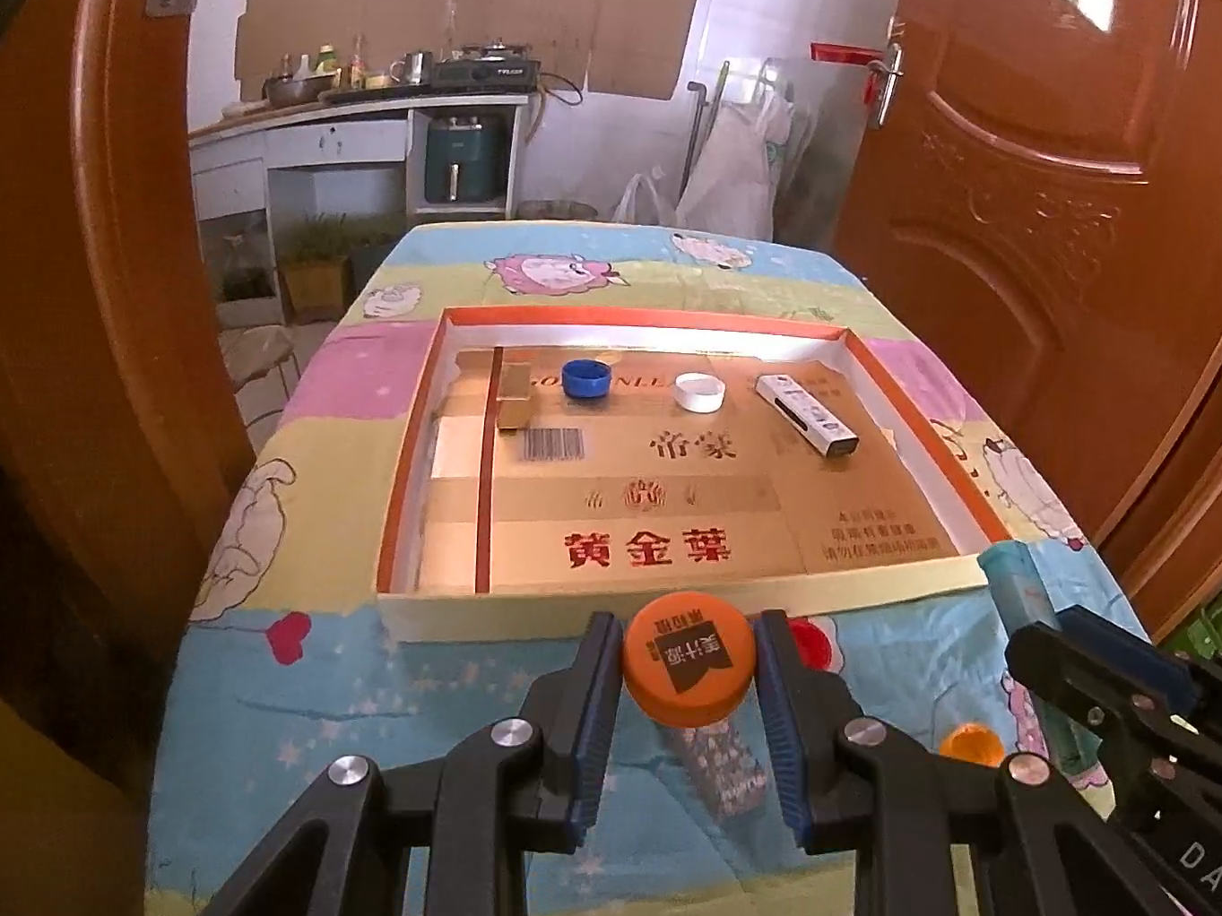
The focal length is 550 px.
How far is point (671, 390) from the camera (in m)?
0.347
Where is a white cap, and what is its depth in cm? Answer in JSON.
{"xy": [699, 393], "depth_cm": 33.4}
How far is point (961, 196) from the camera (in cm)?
71.8
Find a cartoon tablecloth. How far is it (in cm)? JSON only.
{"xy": [338, 736], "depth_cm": 15.5}
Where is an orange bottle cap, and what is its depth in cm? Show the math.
Location: (688, 671)
Endpoints: (689, 591), (689, 729)
Size in pixels = 729 - 591 = 138 px
Real size ≈ 3.0 cm
Depth = focal length × real size / size in pixels = 550 × 3.0 / 138 = 12.0 cm
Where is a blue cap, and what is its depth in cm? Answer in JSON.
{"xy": [587, 379], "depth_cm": 31.7}
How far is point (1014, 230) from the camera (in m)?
0.627
